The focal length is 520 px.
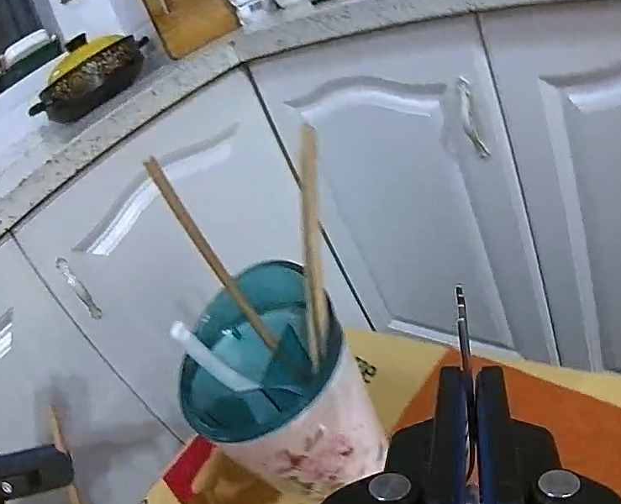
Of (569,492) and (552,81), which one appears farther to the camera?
(552,81)

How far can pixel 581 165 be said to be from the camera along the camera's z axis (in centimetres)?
52.4

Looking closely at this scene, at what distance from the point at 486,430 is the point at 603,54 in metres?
0.48

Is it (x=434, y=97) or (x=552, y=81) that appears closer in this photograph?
(x=552, y=81)

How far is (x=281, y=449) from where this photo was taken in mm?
288

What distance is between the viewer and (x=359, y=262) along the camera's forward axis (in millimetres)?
1011

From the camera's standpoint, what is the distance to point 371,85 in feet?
2.23

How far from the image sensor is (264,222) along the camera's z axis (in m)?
0.93

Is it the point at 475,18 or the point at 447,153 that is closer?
the point at 475,18

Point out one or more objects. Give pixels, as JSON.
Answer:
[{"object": "fork", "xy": [462, 327]}, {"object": "holder", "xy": [283, 411]}]

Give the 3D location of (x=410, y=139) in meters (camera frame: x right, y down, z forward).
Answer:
(0.134, -0.156, 0.694)

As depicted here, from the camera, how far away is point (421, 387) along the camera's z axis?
0.40 meters

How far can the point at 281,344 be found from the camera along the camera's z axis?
371mm

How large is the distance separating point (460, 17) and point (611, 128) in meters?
0.21

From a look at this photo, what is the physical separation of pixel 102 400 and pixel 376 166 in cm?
56.9

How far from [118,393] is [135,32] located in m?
0.86

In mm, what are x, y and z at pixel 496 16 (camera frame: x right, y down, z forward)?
(185, -254, 485)

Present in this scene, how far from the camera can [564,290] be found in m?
0.67
